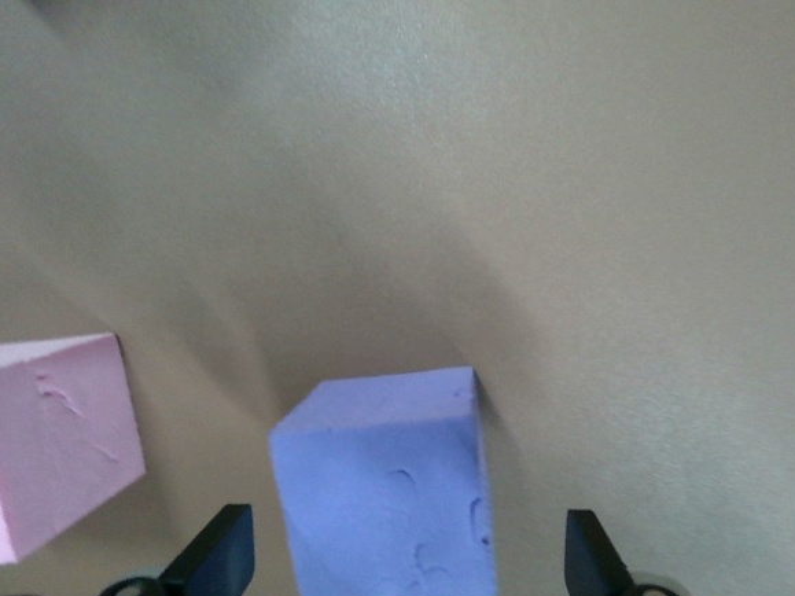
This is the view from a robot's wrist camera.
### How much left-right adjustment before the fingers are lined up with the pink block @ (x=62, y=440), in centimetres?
12 centimetres to the left.

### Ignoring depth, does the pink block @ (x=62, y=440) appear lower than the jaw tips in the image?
No.

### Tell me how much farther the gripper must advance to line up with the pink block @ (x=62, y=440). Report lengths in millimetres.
20 millimetres.

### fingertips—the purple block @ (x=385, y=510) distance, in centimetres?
2 centimetres.

